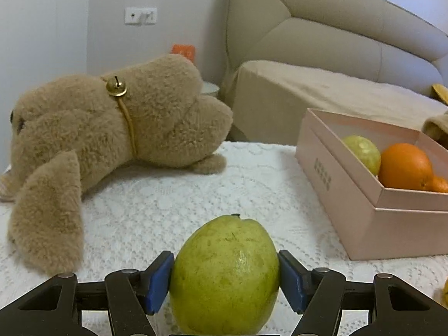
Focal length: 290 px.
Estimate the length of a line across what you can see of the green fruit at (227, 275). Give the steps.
Real span ≈ 4.7 cm
Endpoints: (171, 275), (278, 275)
Span in the image = 278 − 171 = 107 px
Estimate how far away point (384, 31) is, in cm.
133.8
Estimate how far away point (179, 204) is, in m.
0.255
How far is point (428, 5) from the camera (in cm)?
135.0
